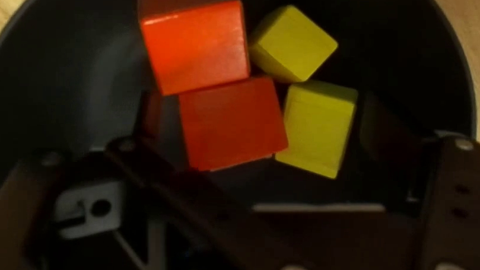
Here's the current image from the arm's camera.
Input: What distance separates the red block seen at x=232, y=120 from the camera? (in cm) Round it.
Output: 17 centimetres
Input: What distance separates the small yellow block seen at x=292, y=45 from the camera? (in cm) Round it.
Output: 18 centimetres
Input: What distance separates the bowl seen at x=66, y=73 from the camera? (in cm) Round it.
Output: 17 centimetres
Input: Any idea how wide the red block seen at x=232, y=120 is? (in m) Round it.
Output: 0.04 metres
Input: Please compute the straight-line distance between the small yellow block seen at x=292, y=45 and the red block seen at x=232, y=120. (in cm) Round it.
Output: 4 centimetres
